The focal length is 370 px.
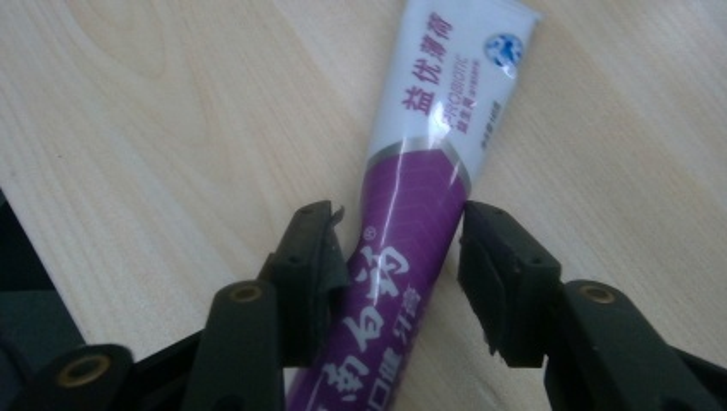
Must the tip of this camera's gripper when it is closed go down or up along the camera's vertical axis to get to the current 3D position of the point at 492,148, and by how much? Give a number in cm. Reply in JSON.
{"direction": "up", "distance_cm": 2.6}

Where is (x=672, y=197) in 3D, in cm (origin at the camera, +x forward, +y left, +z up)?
(12.6, -10.6, 0.3)

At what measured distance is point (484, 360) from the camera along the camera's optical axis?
0.12 m

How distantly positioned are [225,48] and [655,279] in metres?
0.17

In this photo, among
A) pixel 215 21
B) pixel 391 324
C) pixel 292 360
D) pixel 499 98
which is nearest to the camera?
pixel 292 360

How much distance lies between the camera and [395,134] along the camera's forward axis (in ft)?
0.35

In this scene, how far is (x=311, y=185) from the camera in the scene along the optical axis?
0.13 metres

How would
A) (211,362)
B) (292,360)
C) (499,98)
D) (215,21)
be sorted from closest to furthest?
(211,362), (292,360), (499,98), (215,21)

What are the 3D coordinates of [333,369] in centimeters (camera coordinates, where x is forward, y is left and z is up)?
(8.7, 0.7, -3.9)

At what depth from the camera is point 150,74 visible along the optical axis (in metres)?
0.13

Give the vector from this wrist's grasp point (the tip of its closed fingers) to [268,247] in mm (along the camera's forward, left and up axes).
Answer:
(11, 40, -7)

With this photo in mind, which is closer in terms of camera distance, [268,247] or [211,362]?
[211,362]

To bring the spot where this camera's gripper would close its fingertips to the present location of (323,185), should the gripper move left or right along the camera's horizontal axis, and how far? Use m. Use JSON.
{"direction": "left", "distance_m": 0.022}

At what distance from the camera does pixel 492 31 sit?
118mm

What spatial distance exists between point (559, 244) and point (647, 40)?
0.08 m

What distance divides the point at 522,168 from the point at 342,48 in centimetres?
7.6

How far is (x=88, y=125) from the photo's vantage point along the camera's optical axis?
130 millimetres

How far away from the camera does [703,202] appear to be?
0.413 feet

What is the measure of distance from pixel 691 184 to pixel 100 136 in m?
0.20

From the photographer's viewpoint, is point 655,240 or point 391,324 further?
point 655,240

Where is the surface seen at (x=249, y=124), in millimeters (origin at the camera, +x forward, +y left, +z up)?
(130, 39, 28)

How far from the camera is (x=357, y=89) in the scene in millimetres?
131

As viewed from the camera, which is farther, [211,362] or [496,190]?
[496,190]

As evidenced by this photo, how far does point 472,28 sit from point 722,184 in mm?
102

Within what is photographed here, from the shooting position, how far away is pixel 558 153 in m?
0.13

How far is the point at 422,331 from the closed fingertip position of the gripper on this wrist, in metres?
0.04

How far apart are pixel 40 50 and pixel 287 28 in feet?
0.29
